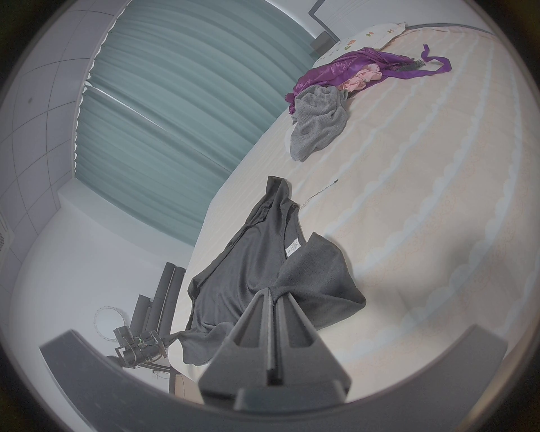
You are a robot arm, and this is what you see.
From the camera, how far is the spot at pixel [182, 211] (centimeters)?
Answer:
Roughly 202.5 cm.
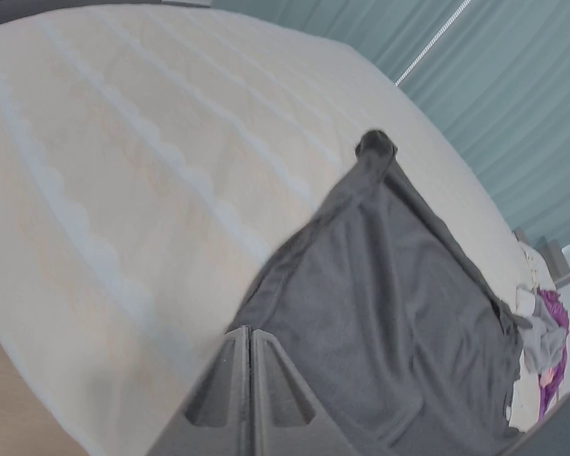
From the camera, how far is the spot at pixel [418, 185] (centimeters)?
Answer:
Roughly 38.2 cm.
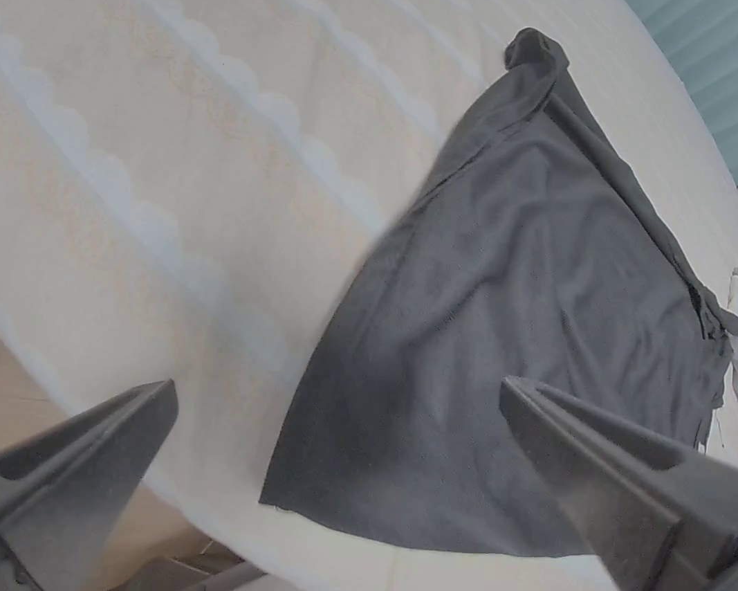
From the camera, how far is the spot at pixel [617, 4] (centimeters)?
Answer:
Roughly 64.0 cm.
